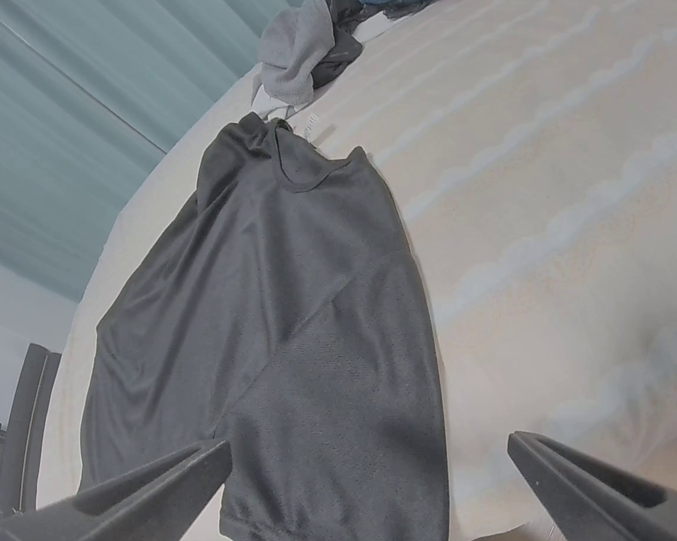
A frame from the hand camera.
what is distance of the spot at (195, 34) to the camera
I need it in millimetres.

about 1169mm

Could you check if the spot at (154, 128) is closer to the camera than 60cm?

nope

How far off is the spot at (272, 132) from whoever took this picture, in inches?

about 14.8in

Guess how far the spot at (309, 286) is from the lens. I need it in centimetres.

about 21.6cm

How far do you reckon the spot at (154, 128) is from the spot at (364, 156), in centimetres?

about 168.8cm

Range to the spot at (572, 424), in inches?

about 3.7in

